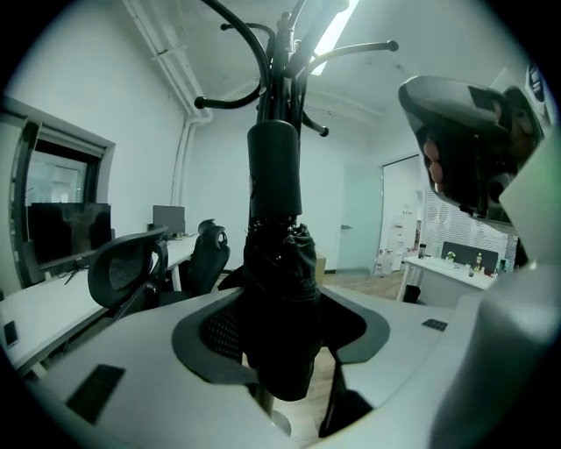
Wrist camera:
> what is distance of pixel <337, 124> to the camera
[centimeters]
It's roughly 235.7 cm from the lens.
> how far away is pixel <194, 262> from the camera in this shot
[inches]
About 45.3 in from the camera.
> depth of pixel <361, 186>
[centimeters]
Depth: 248.3 cm.
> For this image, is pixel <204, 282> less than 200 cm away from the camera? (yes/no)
yes
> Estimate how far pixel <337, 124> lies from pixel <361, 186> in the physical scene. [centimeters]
Roughly 146.6 cm.
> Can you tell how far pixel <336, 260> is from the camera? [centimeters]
That's 260.7 cm.
